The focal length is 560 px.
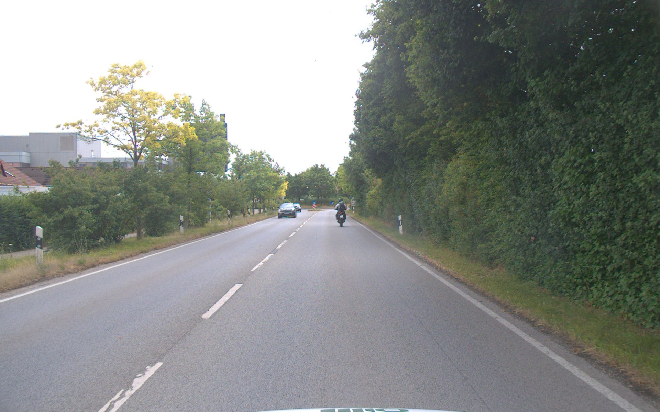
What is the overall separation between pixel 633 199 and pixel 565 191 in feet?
6.29

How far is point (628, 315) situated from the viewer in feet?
23.4

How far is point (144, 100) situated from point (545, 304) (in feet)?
59.2

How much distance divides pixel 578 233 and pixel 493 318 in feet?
6.88

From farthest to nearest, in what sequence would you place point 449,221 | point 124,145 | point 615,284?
point 124,145 → point 449,221 → point 615,284

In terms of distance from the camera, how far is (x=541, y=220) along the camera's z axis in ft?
31.7

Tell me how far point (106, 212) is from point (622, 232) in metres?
15.4

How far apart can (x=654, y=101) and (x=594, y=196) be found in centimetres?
160

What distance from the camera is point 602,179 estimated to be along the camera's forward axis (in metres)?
7.39

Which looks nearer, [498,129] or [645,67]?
[645,67]

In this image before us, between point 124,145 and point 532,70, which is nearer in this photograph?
point 532,70

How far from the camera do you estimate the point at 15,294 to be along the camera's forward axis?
9.83 m

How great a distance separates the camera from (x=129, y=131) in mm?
23477

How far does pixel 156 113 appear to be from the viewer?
72.9ft

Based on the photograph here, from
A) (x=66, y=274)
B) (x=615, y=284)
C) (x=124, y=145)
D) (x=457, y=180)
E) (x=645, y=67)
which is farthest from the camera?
(x=124, y=145)

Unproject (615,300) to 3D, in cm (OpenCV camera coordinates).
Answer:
(376, 126, 747)

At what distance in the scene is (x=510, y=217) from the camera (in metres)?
11.1

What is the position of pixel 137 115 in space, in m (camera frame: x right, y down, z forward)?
(-8.06, -3.41, 22.62)

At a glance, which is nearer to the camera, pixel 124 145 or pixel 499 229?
pixel 499 229

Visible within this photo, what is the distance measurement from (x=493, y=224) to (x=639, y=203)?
5.96 meters

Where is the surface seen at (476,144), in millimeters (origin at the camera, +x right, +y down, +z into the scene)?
(3276, -1299, 12868)

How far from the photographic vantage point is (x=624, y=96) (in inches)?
269

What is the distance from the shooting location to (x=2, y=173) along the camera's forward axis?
57.6 m
